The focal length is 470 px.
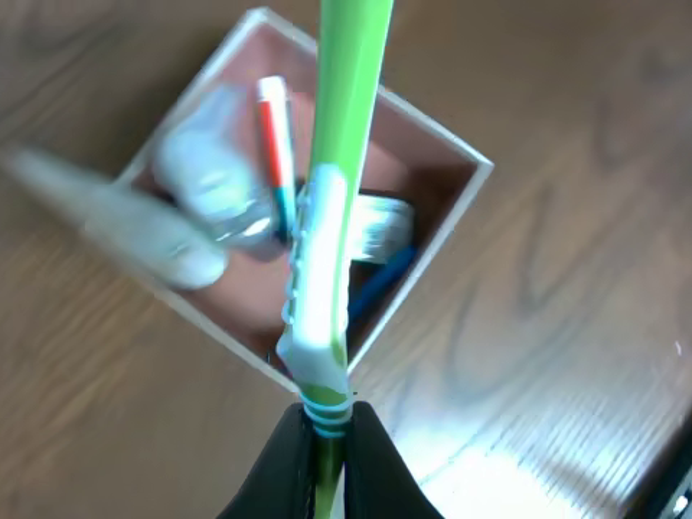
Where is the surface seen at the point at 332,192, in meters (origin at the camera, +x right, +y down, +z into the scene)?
(-0.002, -0.009, 0.065)

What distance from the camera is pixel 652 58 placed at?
1.403 feet

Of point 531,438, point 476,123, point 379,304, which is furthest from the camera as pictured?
point 476,123

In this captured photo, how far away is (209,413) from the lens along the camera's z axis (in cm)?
36.9

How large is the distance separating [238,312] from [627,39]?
41.7 cm

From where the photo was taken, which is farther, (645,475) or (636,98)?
(636,98)

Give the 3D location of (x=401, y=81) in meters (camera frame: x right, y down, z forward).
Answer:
(0.048, -0.155, 0.411)

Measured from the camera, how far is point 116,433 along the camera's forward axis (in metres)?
0.36

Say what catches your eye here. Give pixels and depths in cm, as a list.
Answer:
- green toothbrush [338,172]: 6.4 cm

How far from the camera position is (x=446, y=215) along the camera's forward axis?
1.064 feet

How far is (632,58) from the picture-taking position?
427mm

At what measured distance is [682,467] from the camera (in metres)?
0.38

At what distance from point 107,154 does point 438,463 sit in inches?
14.78

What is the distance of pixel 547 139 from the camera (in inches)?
16.25

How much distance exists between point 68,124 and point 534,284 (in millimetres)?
419

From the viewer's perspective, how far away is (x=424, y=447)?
37.6 cm

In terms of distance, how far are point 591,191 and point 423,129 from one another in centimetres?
18.1
